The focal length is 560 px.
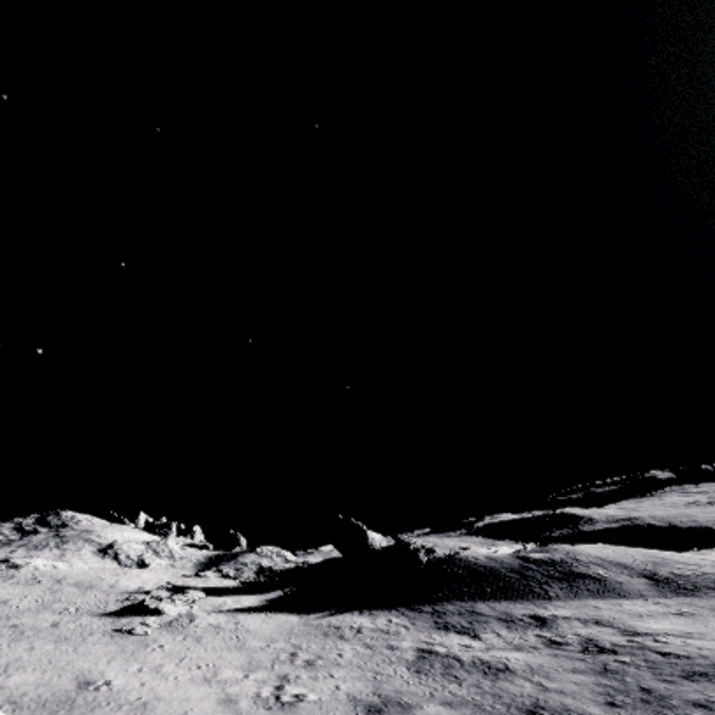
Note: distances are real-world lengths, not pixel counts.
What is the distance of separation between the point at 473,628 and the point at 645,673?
914 centimetres

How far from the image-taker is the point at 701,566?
29065 millimetres

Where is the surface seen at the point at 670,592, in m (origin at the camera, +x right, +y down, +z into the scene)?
(14.99, 11.42, 24.51)

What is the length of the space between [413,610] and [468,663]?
860 cm

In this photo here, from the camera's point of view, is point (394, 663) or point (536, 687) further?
point (394, 663)

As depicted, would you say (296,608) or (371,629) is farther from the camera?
(296,608)

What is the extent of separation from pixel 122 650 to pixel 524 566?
20.6 meters

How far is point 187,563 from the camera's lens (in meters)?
41.3

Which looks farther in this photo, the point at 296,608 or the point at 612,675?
the point at 296,608

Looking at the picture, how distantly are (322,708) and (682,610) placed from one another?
53.5ft

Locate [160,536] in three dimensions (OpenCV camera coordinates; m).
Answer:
(-17.05, 16.16, 48.56)

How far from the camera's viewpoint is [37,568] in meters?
34.6

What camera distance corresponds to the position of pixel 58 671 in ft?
56.3

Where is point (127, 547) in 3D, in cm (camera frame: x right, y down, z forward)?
(-1640, 1404, 3996)

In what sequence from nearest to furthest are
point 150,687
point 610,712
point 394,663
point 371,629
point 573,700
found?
point 610,712 < point 573,700 < point 150,687 < point 394,663 < point 371,629

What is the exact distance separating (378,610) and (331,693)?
39.8 feet

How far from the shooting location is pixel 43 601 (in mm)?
26946

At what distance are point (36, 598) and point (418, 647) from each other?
19571mm

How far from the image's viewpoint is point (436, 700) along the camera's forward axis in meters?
14.3

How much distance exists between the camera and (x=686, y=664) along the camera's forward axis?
14.9 m

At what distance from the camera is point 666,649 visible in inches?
653

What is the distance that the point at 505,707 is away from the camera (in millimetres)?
13253

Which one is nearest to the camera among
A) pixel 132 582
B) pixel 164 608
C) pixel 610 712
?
pixel 610 712
